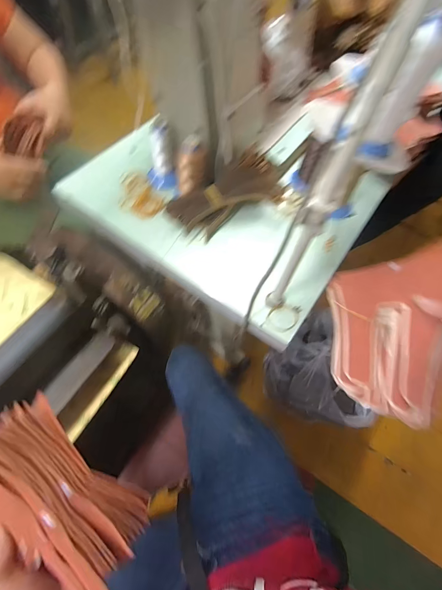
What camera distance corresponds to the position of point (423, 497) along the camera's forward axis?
97.7 centimetres

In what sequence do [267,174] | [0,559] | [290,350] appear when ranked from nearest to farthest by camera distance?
[0,559] < [267,174] < [290,350]

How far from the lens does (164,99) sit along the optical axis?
0.491 metres

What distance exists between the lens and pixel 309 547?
15.50 inches

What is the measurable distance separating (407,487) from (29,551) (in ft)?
3.913

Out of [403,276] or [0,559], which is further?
[403,276]

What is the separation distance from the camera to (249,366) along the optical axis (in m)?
1.153

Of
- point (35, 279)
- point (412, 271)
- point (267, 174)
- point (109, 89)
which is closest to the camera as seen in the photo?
point (412, 271)

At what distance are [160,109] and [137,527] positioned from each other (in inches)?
22.95

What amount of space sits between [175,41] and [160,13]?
33 millimetres

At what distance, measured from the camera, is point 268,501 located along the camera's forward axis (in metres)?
0.454

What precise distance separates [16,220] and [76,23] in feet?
5.230

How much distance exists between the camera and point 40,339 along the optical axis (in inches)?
20.68

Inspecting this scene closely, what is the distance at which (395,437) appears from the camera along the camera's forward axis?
108.7 centimetres

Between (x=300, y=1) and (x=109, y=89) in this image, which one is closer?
(x=300, y=1)

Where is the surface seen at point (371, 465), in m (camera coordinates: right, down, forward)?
(0.564, 0.637, 1.102)

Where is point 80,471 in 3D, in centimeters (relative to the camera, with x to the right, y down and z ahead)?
(-12.9, 16.1, 26.9)

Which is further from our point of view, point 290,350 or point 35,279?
point 290,350

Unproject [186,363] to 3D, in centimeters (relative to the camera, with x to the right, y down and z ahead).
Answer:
(-7.5, 14.9, 64.0)

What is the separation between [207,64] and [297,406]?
2.919 feet

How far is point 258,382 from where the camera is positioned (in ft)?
3.694

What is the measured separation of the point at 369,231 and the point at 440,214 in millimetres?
507

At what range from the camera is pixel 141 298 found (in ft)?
1.926
